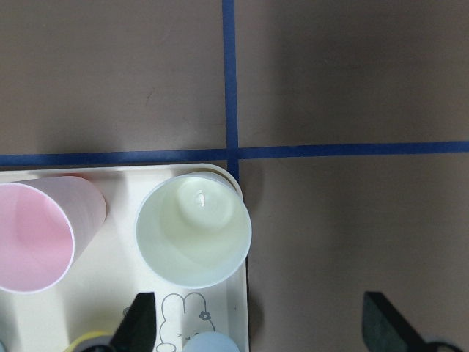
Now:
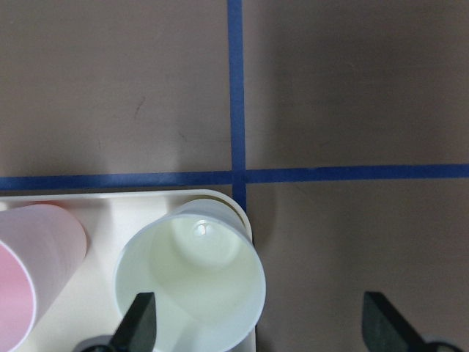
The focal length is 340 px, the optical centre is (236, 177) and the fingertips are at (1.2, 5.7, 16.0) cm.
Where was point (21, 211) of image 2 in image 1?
[55, 180]
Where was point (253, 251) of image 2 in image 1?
[244, 210]
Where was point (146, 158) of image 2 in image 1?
[155, 138]
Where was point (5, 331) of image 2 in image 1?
[44, 273]
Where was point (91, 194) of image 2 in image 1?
[110, 167]
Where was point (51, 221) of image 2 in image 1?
[80, 188]
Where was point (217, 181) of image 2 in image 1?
[214, 157]
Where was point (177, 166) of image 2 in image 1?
[181, 145]
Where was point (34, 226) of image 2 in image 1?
[69, 190]
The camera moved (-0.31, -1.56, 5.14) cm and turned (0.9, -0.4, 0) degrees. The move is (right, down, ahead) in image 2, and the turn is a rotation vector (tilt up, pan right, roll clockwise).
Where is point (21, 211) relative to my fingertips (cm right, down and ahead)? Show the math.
Match in image 1: (55, 180)
Lens distortion: small
With the camera's turn undone = (55, 180) rotated by (-0.9, 0.4, 0) degrees = (58, 185)
Shift in x = 58 - 21 = 37 px
Pixels from centre = 58 - 236 = -178 px
Depth = (focal length · move right - pixels from centre · move ahead) / shift = (340 · (-0.31) - (-178) · 5.14) / 37 = (-105.4 - (-914.92)) / 37 = 809.52 / 37 = 21.9 cm
Right of the camera = (x - centre x) · depth / focal length = (21 - 236) · 21.9 / 340 = -13.8 cm
Down from the camera = (y - centre y) · depth / focal length = (211 - 177) · 21.9 / 340 = 2.2 cm
Offset = (right, down, depth) - fingertips = (-13.8, 2.2, 21.9) - (1.2, 5.7, 16.0) = (-15.0, -3.5, 5.9) cm
Would closing now pinch that exact spot? no
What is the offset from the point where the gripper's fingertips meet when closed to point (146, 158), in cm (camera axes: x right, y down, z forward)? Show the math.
Match in image 1: (155, 138)
Lens distortion: small
With the camera's turn undone = (155, 138) rotated by (-0.9, 0.4, 0) degrees = (158, 143)
Shift in y = 143 - 158 = -15 px
Pixels from centre = 143 - 177 = -34 px
Depth = (focal length · move down - pixels from centre · move ahead) / shift = (340 · (-1.56) - (-34) · 5.14) / (-15) = (-530.4 - (-174.76)) / (-15) = -355.64 / (-15) = 23.7 cm
Right of the camera = (x - centre x) · depth / focal length = (146 - 236) · 23.7 / 340 = -6.3 cm
Down from the camera = (y - centre y) · depth / focal length = (158 - 177) · 23.7 / 340 = -1.3 cm
Offset = (right, down, depth) - fingertips = (-6.3, -1.3, 23.7) - (1.2, 5.7, 16.0) = (-7.5, -7.0, 7.7) cm
Would closing now pinch that exact spot? no
